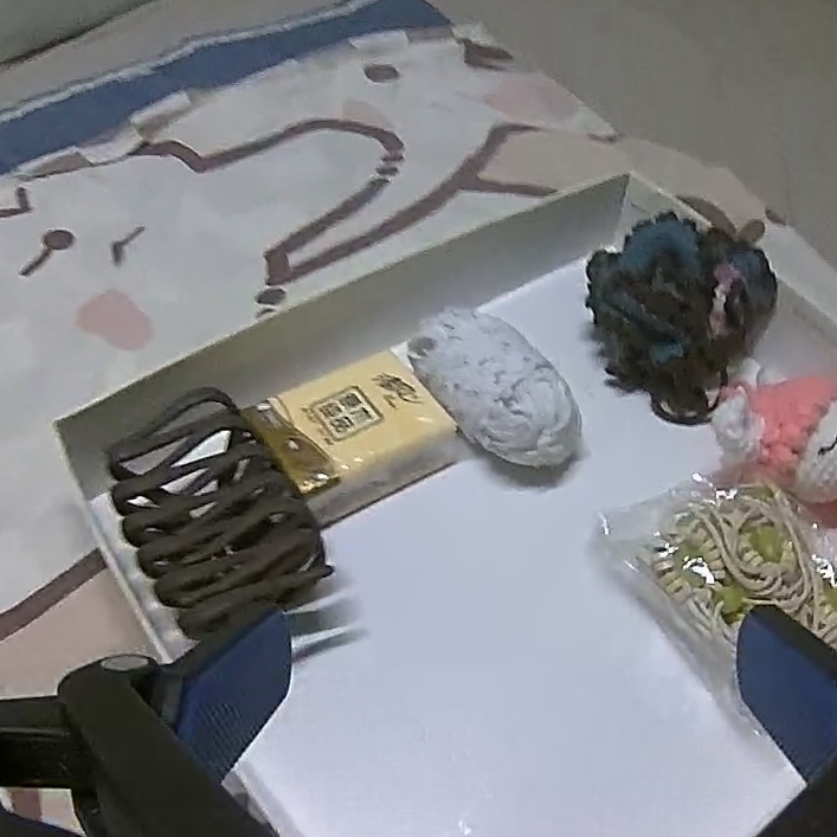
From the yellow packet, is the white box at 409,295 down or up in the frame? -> up
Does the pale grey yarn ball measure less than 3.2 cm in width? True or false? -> false
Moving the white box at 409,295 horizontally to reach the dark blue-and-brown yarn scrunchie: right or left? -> right
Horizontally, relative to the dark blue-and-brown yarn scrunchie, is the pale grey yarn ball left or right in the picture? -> left
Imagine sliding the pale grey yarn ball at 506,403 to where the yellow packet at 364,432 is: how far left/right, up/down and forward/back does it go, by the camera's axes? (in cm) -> left: 5.6 / down: 1.2 / back: 0.5
